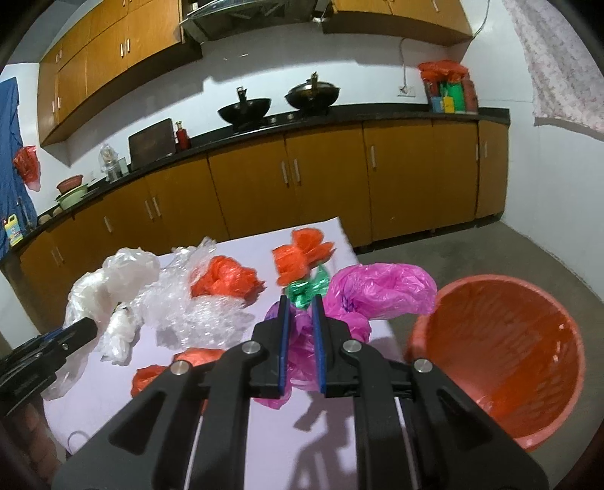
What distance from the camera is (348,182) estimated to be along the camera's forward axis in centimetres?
110.0

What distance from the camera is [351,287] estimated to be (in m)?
0.140

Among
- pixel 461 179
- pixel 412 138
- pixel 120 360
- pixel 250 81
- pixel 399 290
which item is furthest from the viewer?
pixel 250 81

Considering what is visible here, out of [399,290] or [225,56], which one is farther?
[225,56]

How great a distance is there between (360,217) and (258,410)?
1113 mm

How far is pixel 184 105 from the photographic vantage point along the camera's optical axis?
1282 mm

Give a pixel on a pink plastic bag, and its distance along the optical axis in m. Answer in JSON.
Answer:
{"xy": [381, 289], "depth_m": 0.136}

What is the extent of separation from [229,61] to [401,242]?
1691 millimetres

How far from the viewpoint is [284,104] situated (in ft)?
4.485

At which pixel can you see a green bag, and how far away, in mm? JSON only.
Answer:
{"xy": [305, 287], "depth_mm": 301}

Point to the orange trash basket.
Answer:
(501, 354)

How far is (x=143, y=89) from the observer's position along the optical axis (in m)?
1.154

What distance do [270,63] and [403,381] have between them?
1.753 m

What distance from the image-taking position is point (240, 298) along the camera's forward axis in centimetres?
29.6

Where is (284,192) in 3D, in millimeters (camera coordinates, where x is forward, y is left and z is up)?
(1098, 79, 259)

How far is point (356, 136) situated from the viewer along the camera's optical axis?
995mm

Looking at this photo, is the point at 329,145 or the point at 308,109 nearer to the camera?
the point at 329,145

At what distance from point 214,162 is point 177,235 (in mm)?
455

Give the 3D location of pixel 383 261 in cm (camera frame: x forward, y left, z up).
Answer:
(121.1, -45.3, -8.0)

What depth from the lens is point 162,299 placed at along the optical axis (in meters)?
0.262
